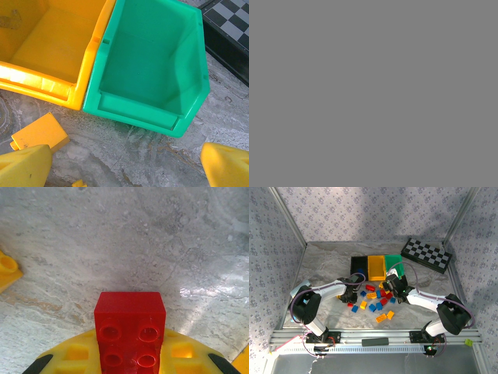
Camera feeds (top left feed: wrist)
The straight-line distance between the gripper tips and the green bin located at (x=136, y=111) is 8 cm.
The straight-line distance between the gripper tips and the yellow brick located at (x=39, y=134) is 10 cm.
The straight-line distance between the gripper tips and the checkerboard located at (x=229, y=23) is 34 cm.
